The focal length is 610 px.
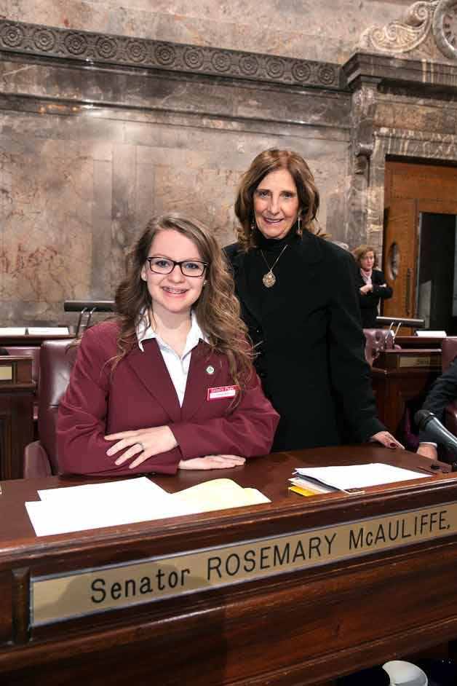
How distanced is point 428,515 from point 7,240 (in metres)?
6.35

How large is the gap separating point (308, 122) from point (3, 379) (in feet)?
18.2

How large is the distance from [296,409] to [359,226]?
5.97 m

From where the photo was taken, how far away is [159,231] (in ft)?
6.13

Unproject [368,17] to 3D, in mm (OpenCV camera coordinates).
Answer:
(1805, -4196, 7855)

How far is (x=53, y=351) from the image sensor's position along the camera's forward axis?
7.58ft

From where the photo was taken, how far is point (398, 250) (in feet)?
26.8

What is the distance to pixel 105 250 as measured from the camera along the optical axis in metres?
7.14

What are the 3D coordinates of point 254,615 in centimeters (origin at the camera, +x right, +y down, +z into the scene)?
(5, 51, 115)

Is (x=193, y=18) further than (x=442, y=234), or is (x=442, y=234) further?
(x=442, y=234)

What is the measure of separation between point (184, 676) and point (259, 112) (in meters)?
7.22

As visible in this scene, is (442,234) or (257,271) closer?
(257,271)

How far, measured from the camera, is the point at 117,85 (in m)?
7.00

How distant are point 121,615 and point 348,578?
48 centimetres

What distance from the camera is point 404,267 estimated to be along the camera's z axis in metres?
8.16

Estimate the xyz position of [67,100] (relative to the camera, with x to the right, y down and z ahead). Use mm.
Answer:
(-1814, -2722, 6859)

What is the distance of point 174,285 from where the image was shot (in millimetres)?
1813

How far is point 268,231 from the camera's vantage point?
7.03 feet

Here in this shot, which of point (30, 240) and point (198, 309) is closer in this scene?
point (198, 309)

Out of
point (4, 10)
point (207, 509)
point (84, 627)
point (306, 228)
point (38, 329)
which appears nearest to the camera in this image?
point (84, 627)

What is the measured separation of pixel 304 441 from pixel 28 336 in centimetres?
299

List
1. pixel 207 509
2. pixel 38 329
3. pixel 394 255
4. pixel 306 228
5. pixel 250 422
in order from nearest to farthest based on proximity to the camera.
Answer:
pixel 207 509
pixel 250 422
pixel 306 228
pixel 38 329
pixel 394 255

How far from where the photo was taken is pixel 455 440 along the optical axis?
2006mm
